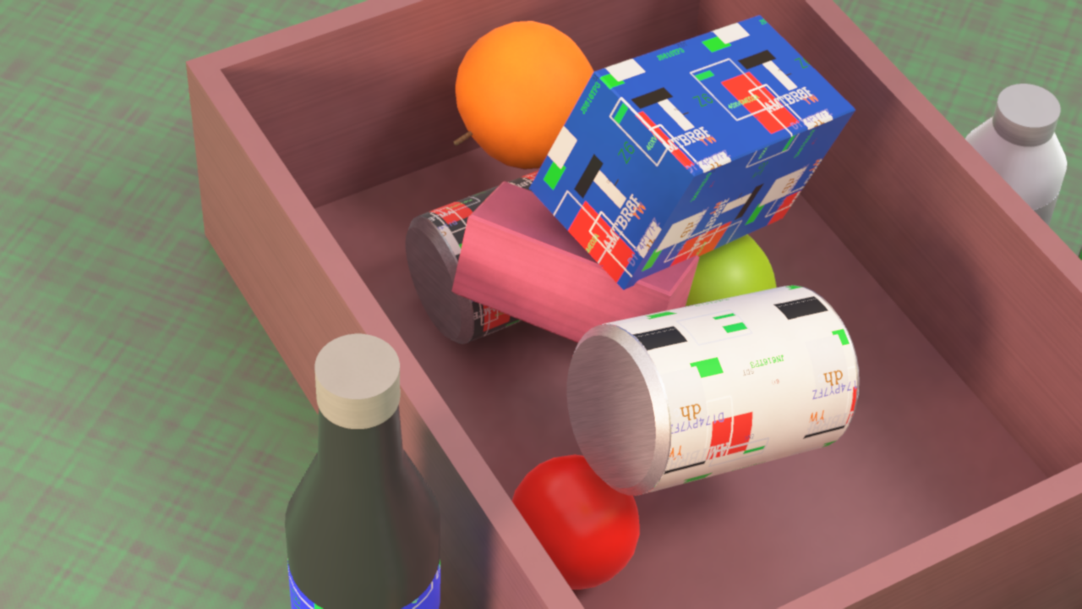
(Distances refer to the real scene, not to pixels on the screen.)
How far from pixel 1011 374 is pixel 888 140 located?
0.127 metres

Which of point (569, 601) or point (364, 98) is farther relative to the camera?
point (364, 98)

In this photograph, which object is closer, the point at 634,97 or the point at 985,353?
the point at 634,97

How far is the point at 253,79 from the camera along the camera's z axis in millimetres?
1052

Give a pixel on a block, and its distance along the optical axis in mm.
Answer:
[552, 271], 982 mm

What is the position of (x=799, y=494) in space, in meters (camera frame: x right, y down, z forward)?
(0.121, 0.089, 1.032)

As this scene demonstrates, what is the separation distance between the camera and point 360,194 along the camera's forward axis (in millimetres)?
1148

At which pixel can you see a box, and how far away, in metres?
[689,148], 0.927 metres

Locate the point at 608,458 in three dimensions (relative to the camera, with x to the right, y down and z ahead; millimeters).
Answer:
(29, 66, 939)

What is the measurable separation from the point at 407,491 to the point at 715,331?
17.5 centimetres

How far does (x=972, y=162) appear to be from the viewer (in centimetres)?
101.5

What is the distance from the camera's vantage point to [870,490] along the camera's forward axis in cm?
103.5

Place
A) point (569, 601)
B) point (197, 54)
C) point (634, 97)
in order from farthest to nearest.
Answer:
point (197, 54), point (634, 97), point (569, 601)

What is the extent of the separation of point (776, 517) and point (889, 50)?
0.338 metres

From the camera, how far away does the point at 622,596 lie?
0.990 meters

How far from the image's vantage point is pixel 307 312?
1006mm

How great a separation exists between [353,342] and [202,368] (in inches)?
11.92

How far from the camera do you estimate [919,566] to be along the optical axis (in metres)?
0.866

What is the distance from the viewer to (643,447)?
914 millimetres
